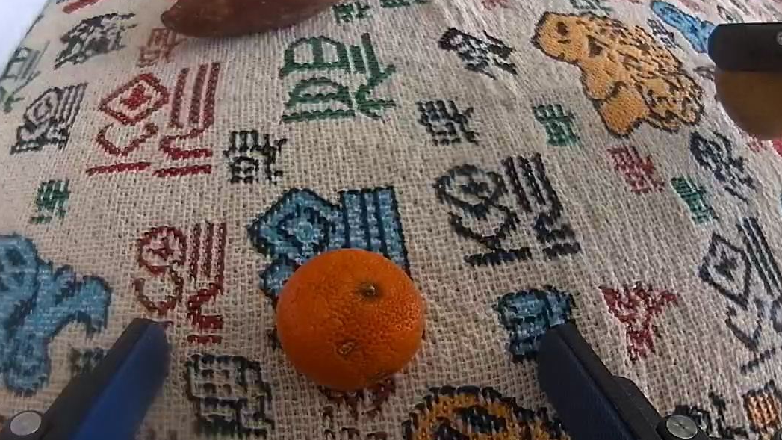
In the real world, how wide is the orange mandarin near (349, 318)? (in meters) 0.032 meters wide.
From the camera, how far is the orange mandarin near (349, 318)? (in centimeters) About 9.3 centimeters from the camera.
